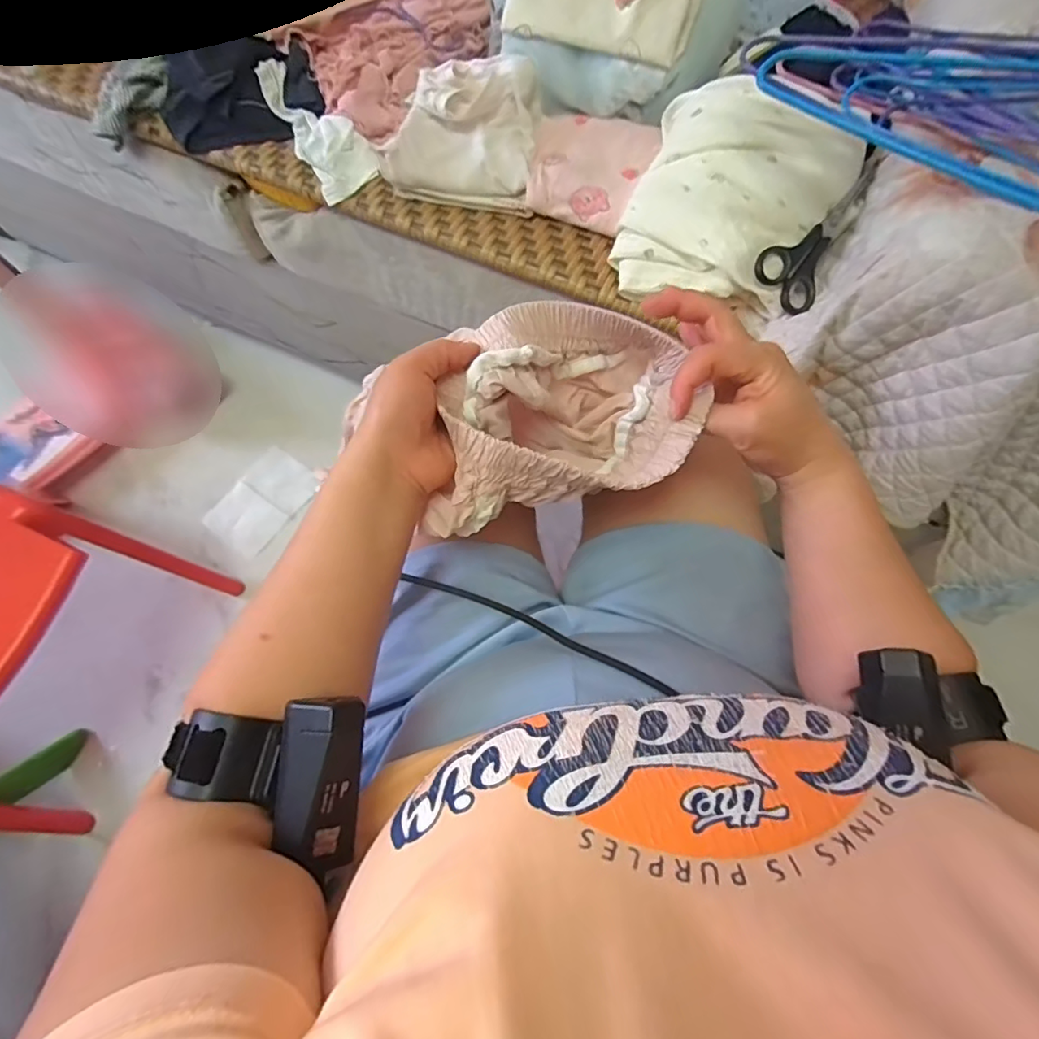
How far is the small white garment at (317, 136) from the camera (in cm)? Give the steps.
Edges: (269, 60), (353, 196)
True size: about 17.4 cm
Size in the image = sqrt((353 - 269)^2 + (196 - 60)^2) = 160 px
Focal length: about 540 px
Distance from the camera = focal length * true size / size in the image = 540 * 17.4 / 160 = 58.7 cm
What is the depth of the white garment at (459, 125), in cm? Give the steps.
Edges: (378, 147), (535, 147)
True size: about 16.4 cm
Size in the image = 535 - 378 = 157 px
Distance from the camera = focal length * true size / size in the image = 540 * 16.4 / 157 = 56.4 cm
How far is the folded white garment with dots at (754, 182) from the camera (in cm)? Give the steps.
Edges: (730, 75), (638, 300)
True size: about 22.8 cm
Size in the image = sqrt((730 - 638)^2 + (300 - 75)^2) = 243 px
Distance from the camera = focal length * true size / size in the image = 540 * 22.8 / 243 = 50.7 cm
